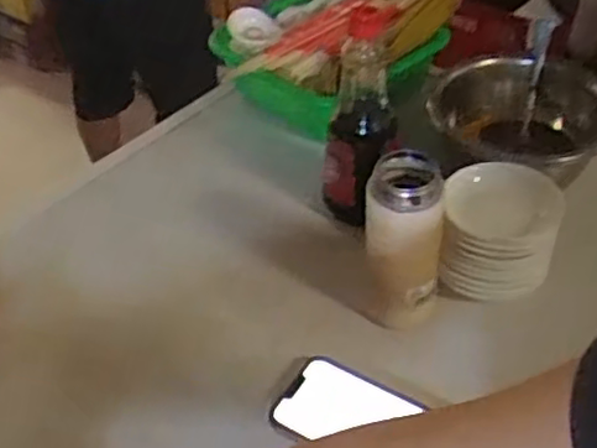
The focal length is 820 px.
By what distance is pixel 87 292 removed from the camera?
2.403ft

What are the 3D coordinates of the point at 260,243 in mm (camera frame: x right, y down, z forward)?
(-36, 18, 770)

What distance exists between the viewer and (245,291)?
2.417 feet

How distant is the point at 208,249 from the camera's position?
0.77 m

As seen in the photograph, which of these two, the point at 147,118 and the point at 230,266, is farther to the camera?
the point at 147,118

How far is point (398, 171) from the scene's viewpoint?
62.9cm

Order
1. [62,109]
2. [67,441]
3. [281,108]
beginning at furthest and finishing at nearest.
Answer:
[62,109] → [281,108] → [67,441]

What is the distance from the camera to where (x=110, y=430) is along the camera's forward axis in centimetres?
63.0

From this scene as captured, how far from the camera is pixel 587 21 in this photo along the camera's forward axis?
171.6 cm

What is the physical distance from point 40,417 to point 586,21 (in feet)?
4.80

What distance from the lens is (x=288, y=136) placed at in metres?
0.85

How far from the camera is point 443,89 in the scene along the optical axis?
0.81m

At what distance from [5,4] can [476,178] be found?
2096 millimetres

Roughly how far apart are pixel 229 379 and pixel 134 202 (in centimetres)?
23.6

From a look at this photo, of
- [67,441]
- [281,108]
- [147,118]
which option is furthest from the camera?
[147,118]

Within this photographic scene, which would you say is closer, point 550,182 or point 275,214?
point 550,182

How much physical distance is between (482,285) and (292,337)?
16.2 centimetres

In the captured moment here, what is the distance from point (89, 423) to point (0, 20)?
210.8 centimetres

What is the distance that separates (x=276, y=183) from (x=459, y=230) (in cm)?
22.6

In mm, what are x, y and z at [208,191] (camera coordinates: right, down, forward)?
(-89, -32, 812)

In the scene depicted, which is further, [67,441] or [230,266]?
[230,266]

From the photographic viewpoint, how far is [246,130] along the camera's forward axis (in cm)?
85.4

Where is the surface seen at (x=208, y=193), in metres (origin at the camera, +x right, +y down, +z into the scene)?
(-0.089, -0.030, 0.811)
